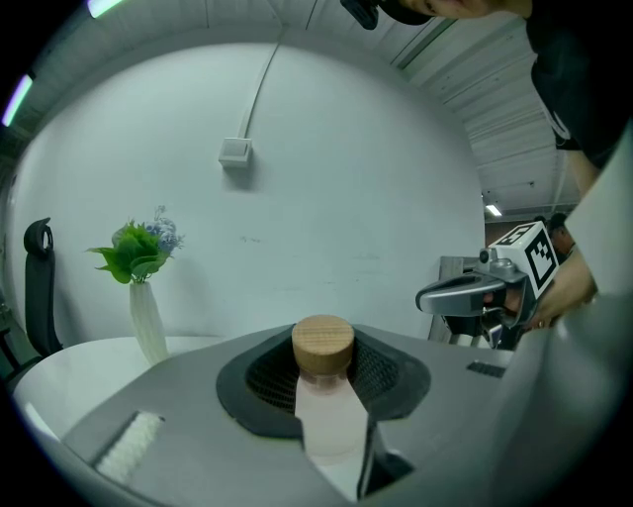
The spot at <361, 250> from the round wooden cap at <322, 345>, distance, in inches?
19.5
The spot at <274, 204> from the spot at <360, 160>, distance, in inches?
15.1
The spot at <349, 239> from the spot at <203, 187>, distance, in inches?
20.2
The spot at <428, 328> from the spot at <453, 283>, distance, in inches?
31.4
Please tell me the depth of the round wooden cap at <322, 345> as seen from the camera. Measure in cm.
7.5
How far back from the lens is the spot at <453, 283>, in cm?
18.0
